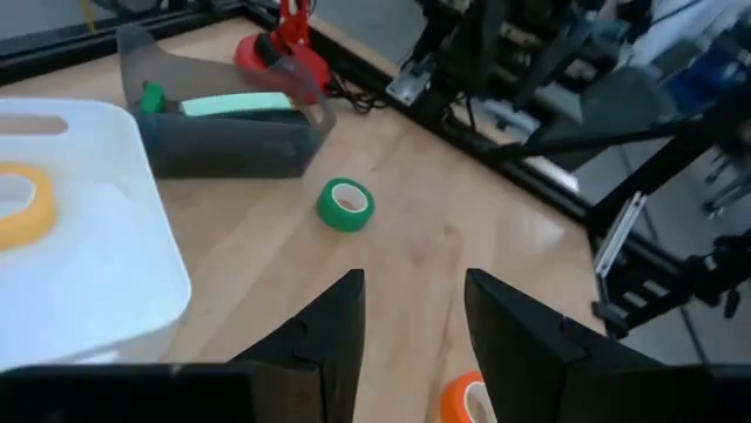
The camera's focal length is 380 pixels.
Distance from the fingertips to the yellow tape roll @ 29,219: 30 cm.
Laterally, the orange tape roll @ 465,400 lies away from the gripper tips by 6 cm right.
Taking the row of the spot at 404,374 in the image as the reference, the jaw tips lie above it.
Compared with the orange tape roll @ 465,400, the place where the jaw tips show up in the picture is higher.
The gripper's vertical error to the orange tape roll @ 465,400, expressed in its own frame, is 20 cm down.
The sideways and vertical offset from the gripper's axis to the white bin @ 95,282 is 22 cm left and 9 cm down.
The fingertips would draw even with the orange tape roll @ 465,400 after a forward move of 15 cm.
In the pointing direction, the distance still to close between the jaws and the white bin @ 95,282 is 15 cm.
